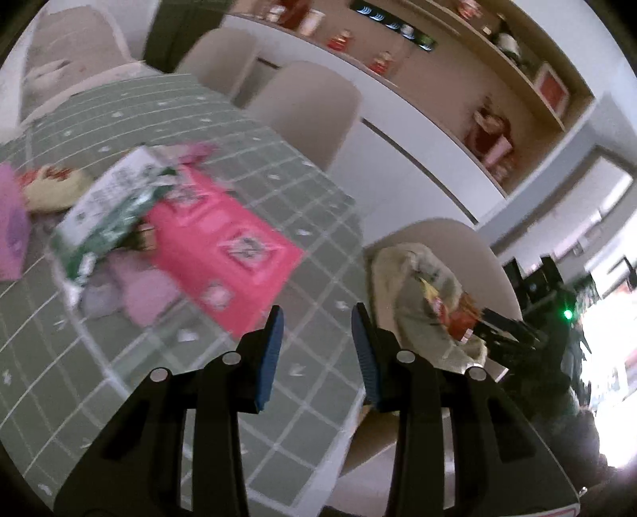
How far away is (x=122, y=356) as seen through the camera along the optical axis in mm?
137

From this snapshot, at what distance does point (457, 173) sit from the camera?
86.8cm

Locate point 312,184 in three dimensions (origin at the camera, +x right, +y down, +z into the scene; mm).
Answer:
(-6, -117, 401)

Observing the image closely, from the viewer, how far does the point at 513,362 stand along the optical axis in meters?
0.177

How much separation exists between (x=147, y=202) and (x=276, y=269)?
13.3cm

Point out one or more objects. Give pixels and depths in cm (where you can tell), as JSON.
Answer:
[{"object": "bin", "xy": [422, 302], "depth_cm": 26.9}, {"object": "green checked tablecloth", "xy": [247, 143], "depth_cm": 38.1}, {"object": "green-white bag", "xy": [116, 203], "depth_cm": 15.0}, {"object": "pink flat package", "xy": [227, 247], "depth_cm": 20.6}, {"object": "yellow-red wrapper", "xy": [52, 187]}]

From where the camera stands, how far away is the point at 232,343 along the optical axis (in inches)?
7.82

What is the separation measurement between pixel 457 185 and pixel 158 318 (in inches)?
42.90

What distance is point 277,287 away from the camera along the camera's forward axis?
21.1cm

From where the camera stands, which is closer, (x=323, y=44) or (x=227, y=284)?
(x=227, y=284)

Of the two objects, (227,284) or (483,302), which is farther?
(483,302)

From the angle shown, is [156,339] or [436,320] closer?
[156,339]

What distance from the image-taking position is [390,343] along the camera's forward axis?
0.087 meters

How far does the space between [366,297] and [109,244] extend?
29.8 centimetres

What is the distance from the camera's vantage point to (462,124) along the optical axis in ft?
3.084

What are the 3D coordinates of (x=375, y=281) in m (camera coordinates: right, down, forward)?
(0.080, 0.038, 0.324)

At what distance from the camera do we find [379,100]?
833 mm

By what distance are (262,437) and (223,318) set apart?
111 millimetres
